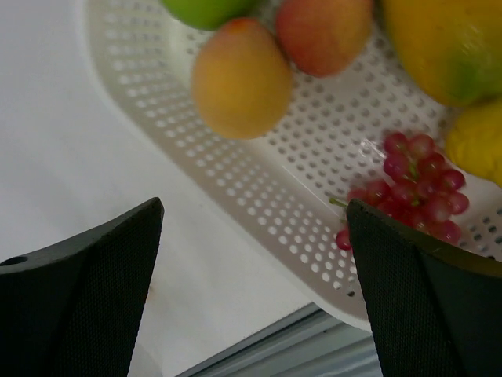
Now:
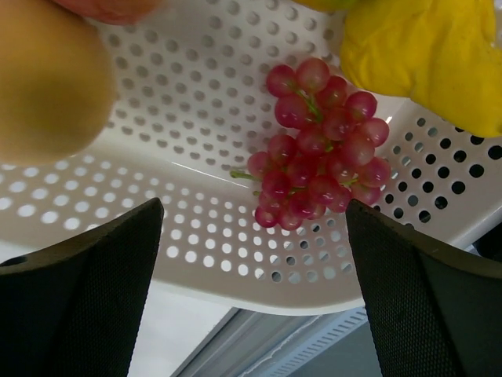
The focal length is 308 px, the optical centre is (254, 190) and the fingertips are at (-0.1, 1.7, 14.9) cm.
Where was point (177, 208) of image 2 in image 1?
[283, 206]
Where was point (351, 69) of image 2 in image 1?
[451, 148]
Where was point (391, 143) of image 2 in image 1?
[469, 220]
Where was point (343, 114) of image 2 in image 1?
[434, 179]
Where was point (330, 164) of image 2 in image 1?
[412, 216]
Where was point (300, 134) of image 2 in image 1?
[395, 186]
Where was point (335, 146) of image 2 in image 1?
[420, 202]
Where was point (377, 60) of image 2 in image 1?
[472, 146]
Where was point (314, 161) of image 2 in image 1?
[400, 208]
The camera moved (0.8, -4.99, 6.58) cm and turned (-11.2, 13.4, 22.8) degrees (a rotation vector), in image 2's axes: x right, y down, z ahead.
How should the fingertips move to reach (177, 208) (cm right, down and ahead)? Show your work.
Match in image 1: (283, 206)
Lens distortion: small
With the camera's turn undone = (283, 206) rotated by (11.2, -13.4, -22.8) degrees = (204, 148)
Shift in y = 148 - 208 = -60 px
Pixels from centre = 148 - 190 = -42 px
Depth = (focal length * move down - pixels from centre * move ahead) / shift = (308 * (-4.99) - (-42) * 6.58) / (-60) = (-1536.92 - (-276.36)) / (-60) = -1260.56 / (-60) = 21.0 cm
Right of the camera = (x - centre x) * depth / focal length = (177 - 254) * 21.0 / 308 = -5.2 cm
Down from the camera = (y - centre y) * depth / focal length = (208 - 190) * 21.0 / 308 = 1.2 cm
Offset = (right, down, depth) - fingertips = (-5.2, 1.2, 21.0) - (-0.1, 1.7, 14.9) = (-5.1, -0.5, 6.1) cm
If I closed now, would that point be between the fingertips? no
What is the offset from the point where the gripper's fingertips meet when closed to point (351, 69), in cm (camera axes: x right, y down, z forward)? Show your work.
Match in image 1: (451, 148)
Lens distortion: small
With the camera's turn undone = (451, 148) rotated by (11.2, -13.4, -22.8) degrees = (331, 35)
Shift in y = 35 - 69 = -34 px
Pixels from centre = 35 - 190 = -155 px
Depth = (focal length * move down - pixels from centre * move ahead) / shift = (308 * (-4.99) - (-155) * 6.58) / (-34) = (-1536.92 - (-1019.9)) / (-34) = -517.02 / (-34) = 15.2 cm
Right of the camera = (x - centre x) * depth / focal length = (351 - 254) * 15.2 / 308 = 4.8 cm
Down from the camera = (y - centre y) * depth / focal length = (69 - 190) * 15.2 / 308 = -6.0 cm
Offset = (right, down, depth) - fingertips = (4.8, -6.0, 15.2) - (-0.1, 1.7, 14.9) = (4.9, -7.7, 0.3) cm
If I closed now, would that point be between the fingertips? no
